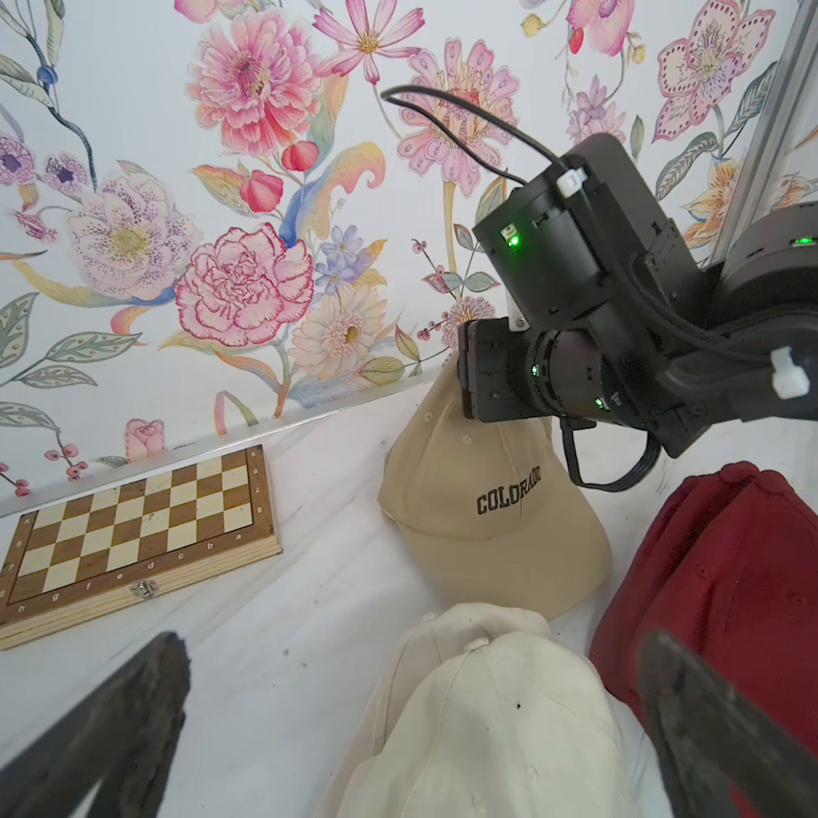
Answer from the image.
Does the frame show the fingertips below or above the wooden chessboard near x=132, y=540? Below.
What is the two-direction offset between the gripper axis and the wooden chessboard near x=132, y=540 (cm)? 26.1 cm to the left; 21.3 cm down.
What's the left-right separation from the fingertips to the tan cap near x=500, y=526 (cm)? 7.9 cm to the right.
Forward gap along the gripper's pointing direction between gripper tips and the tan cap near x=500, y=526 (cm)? 26.6 cm.
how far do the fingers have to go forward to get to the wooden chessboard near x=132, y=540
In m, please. 0.261 m.
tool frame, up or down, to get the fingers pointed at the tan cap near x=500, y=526 Down.
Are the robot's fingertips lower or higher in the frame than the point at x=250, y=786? Higher.
